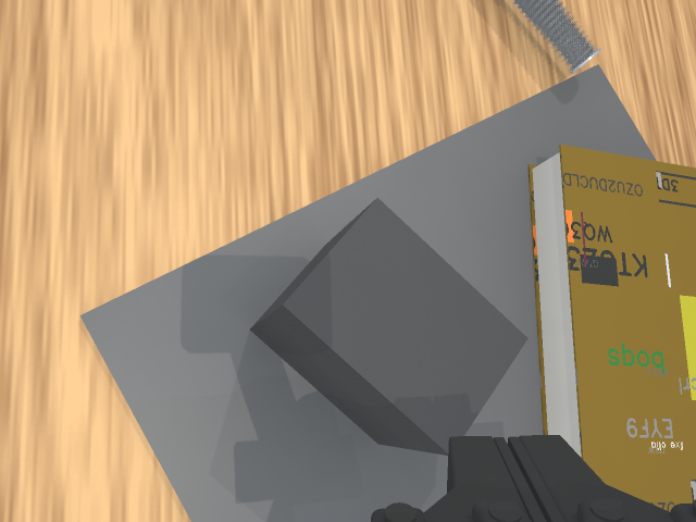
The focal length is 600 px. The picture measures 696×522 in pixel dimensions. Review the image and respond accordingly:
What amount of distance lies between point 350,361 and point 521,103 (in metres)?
0.163

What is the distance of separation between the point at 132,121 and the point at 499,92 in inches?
6.11

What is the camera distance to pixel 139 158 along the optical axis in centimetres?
21.0

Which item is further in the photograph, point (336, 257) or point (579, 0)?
point (579, 0)

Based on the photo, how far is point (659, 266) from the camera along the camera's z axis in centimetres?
23.9

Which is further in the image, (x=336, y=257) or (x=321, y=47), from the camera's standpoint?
(x=321, y=47)

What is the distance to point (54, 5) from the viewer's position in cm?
21.2

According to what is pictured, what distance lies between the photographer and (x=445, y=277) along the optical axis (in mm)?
171

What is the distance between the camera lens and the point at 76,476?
0.182m

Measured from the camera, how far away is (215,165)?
0.714 feet

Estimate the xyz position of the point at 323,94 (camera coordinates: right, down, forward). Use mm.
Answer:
(-10, -66, 238)

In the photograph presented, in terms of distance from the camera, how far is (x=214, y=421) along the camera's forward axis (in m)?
0.195

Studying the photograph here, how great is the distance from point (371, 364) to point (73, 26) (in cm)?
16.1

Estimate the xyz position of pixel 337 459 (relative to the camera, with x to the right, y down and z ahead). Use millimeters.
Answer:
(-4, 68, 205)

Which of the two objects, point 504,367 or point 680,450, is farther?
point 680,450

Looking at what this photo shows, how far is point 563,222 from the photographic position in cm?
23.3

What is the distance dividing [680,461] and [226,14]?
9.45 inches
